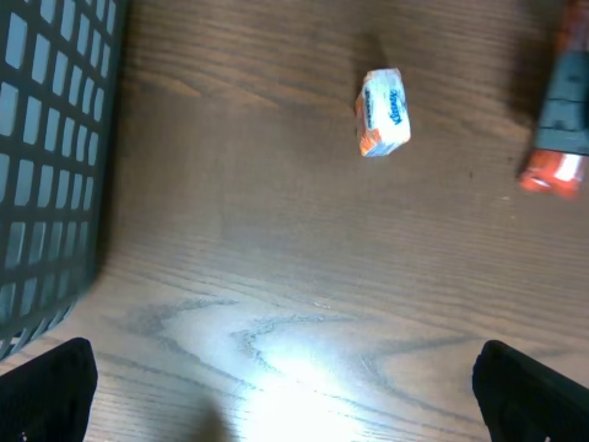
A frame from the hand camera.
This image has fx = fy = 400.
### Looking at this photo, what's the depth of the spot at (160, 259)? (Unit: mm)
367mm.

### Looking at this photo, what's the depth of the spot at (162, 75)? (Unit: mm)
371mm.

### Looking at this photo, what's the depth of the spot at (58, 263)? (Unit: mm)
282mm.

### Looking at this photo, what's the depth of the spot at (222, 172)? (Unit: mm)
368mm.

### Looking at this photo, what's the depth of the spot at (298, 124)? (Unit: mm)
369mm.

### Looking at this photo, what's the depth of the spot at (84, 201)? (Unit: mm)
312mm.

